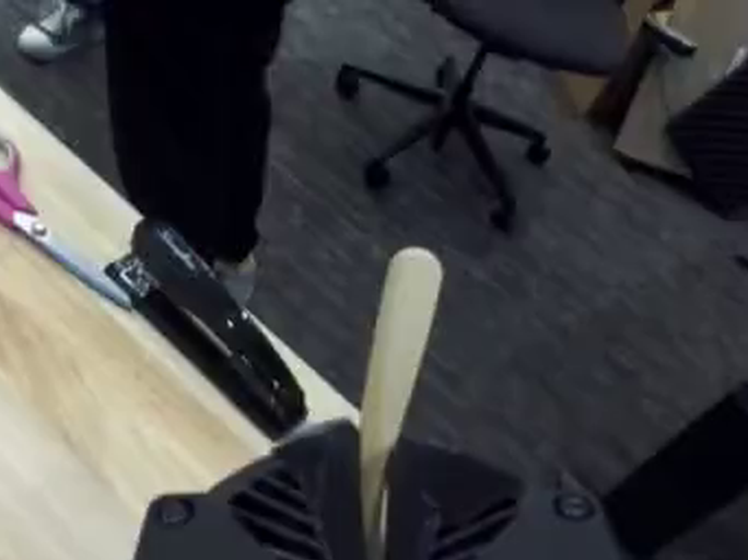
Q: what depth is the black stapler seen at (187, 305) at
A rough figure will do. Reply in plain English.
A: 56 centimeters or so.
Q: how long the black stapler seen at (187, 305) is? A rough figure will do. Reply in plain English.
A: It's about 17 centimeters long.
